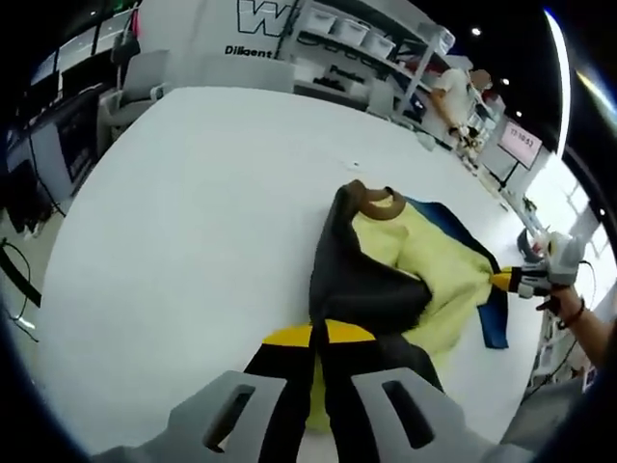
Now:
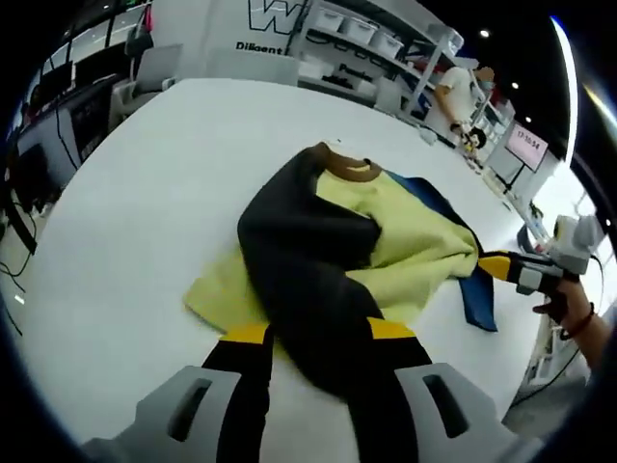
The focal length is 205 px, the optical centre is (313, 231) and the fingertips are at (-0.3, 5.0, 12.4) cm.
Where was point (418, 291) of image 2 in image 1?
[451, 336]
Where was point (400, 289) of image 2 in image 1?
[439, 338]
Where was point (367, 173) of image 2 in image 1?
[393, 207]
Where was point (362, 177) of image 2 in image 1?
[391, 214]
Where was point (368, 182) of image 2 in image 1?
[396, 218]
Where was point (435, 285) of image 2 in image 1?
[462, 323]
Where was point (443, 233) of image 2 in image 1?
[465, 265]
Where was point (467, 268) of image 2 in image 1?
[484, 295]
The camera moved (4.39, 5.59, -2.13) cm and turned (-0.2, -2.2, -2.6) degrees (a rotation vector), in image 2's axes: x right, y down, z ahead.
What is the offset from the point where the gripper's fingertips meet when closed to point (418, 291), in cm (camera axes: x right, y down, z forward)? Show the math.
Match in image 1: (451, 336)
Lens distortion: too large to triangulate
Depth ≈ 16.7 cm
Right of the camera ≈ 9.8 cm
Down from the camera ≈ 5.6 cm
From the fingertips = (right, down, depth) - fingertips = (9.8, 5.6, 16.7) - (-0.3, 5.0, 12.4) = (10.1, 0.6, 4.3) cm
Between the fingers? no
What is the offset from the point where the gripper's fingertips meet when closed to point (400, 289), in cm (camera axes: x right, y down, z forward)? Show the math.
Match in image 1: (439, 338)
Lens distortion: too large to triangulate
Depth ≈ 16.1 cm
Right of the camera ≈ 7.6 cm
Down from the camera ≈ 5.0 cm
From the fingertips = (right, down, depth) - fingertips = (7.6, 5.0, 16.1) - (-0.3, 5.0, 12.4) = (7.9, 0.0, 3.7) cm
Between the fingers? no
